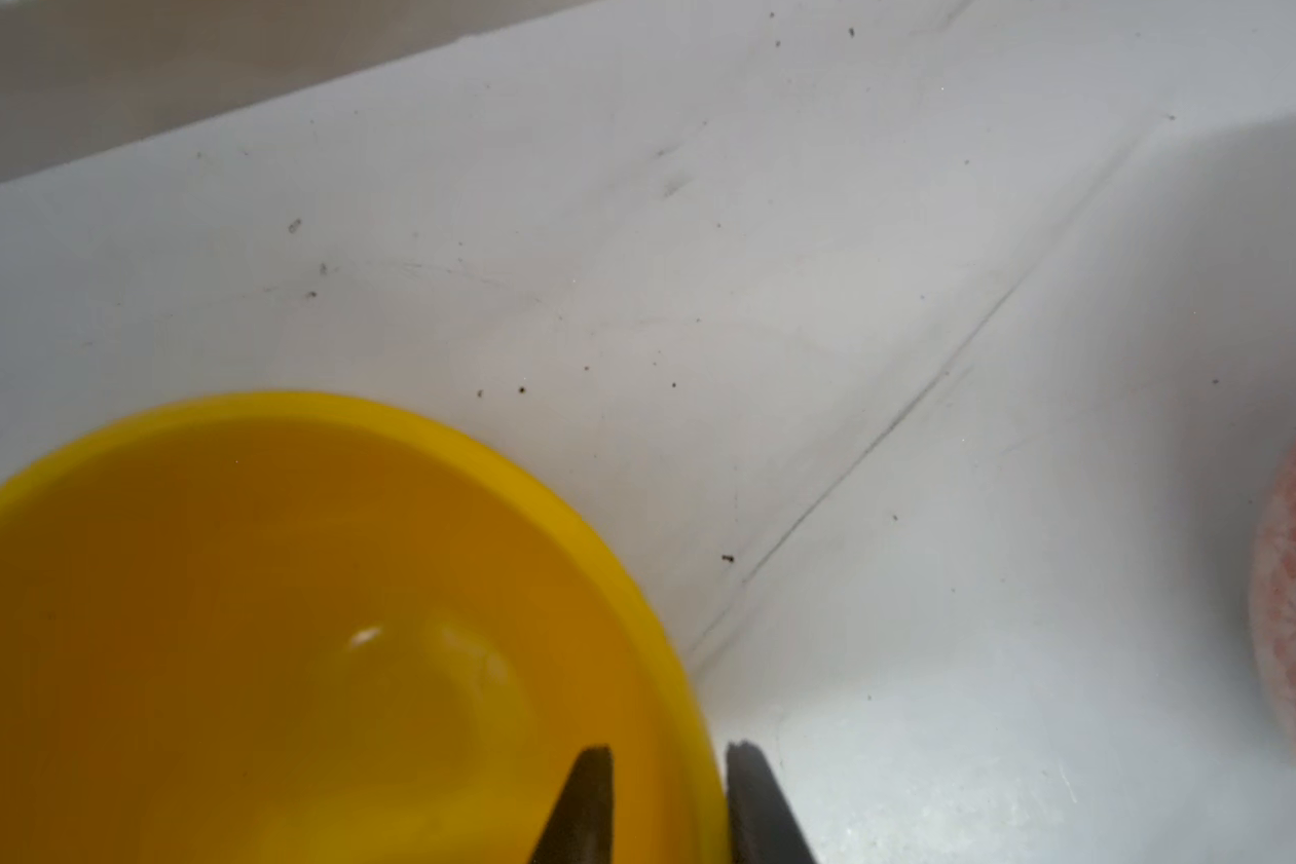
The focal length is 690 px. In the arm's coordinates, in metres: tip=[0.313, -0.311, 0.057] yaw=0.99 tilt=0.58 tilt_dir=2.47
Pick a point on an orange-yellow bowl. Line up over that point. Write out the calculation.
Orange-yellow bowl: pixel (334, 719)
Spot straight below the gripper: (664, 799)
Offset right in the picture ~ -0.059 m
Offset up in the picture ~ -0.001 m
Picture right, in the arm's axes = (cos(yaw), sin(yaw)) = (cos(0.99), sin(0.99)) = (0.549, 0.836)
Picture up, in the arm's axes = (-sin(yaw), cos(yaw)) = (-0.836, 0.549)
Move = offset right * picture right + offset up * picture up = -0.059 * (0.549, 0.836) + (-0.001) * (-0.836, 0.549) = (-0.032, -0.050) m
New position = tip + move = (0.313, -0.311) + (-0.032, -0.050) = (0.281, -0.361) m
Length of the move = sqrt((-0.032)**2 + (-0.050)**2) = 0.059 m
Lined up before moving (within 0.02 m)? 0.059 >= 0.02, so no
